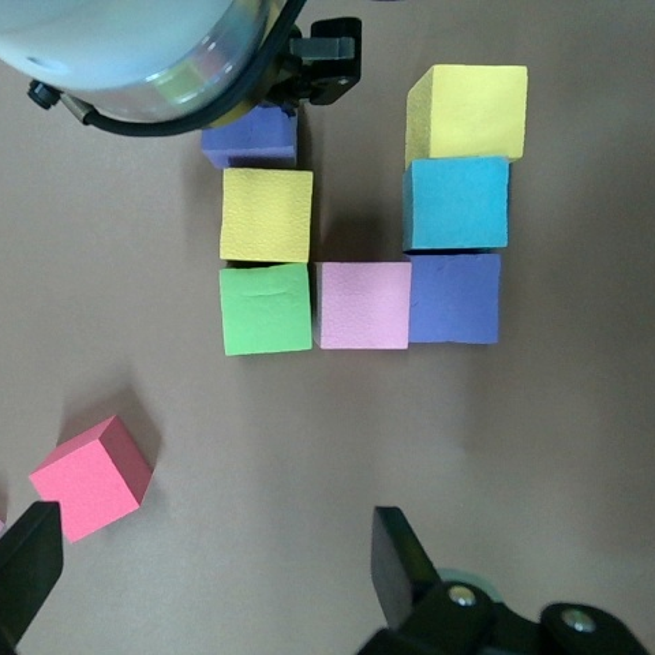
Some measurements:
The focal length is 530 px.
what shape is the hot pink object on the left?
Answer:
it's shaped like a cube.
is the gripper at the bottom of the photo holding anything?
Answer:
no, nothing
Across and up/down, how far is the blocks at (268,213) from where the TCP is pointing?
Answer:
Right by 2.1 cm; up by 12.5 cm.
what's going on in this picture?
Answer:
colorful blocks sit on a plain grayish surface, most of them arranged in a u shape, with black gripper fingers at the bottom edge and part of a device with a black cable at the top left.
